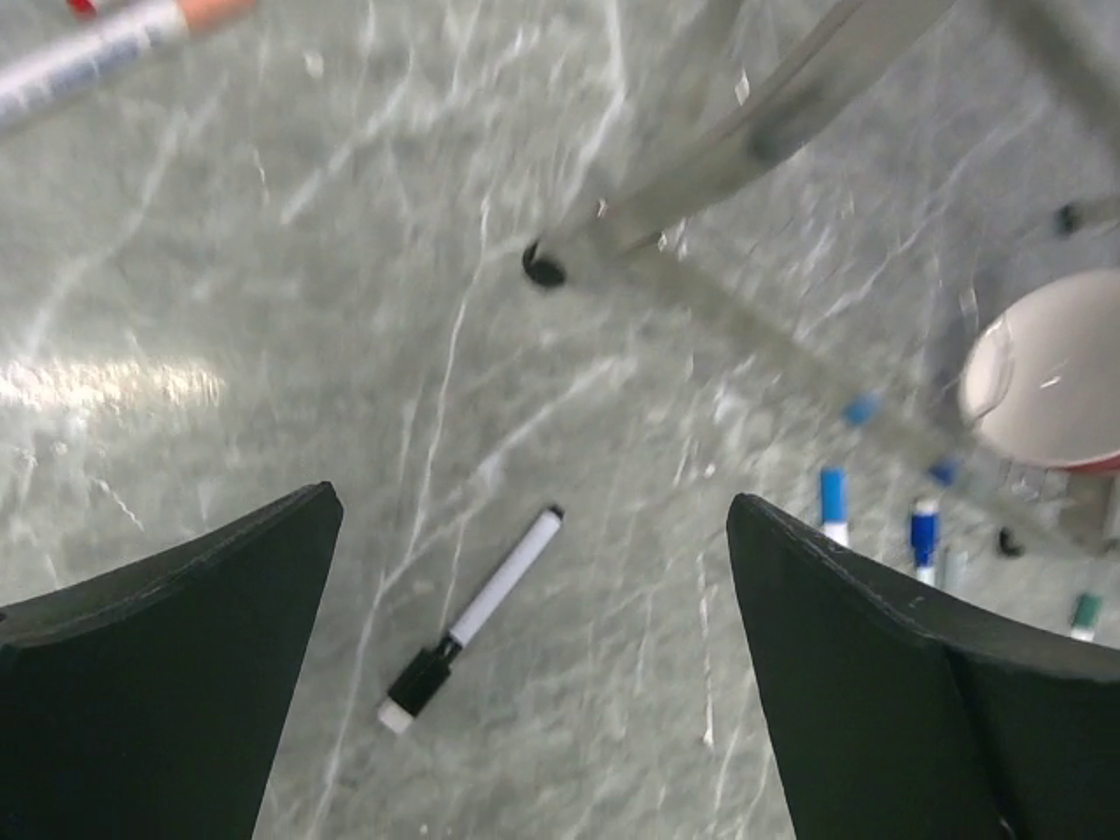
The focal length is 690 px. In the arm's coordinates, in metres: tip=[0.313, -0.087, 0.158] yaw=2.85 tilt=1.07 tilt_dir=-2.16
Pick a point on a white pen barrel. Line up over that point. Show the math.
White pen barrel: pixel (522, 555)
Where the gripper would land: (376, 503)
Gap right in the image: about 0.063 m
Gap up in the image: about -0.023 m
Image right, in the arm's axes = (cos(yaw), sin(yaw)) = (cos(2.85), sin(2.85)) = (-0.958, 0.287)
Image up, in the arm's axes = (-sin(yaw), cos(yaw)) = (-0.287, -0.958)
Move = gap right * image right + gap up * image up = 0.063 * (-0.958, 0.287) + (-0.023) * (-0.287, -0.958) = (-0.054, 0.040) m
Target = tip + move = (0.313, -0.087) + (-0.054, 0.040) = (0.259, -0.047) m
Distance to move = sqrt((-0.054)^2 + 0.040^2) = 0.067 m
Lined up before the move (within 0.02 m)? 0.067 >= 0.02, so no
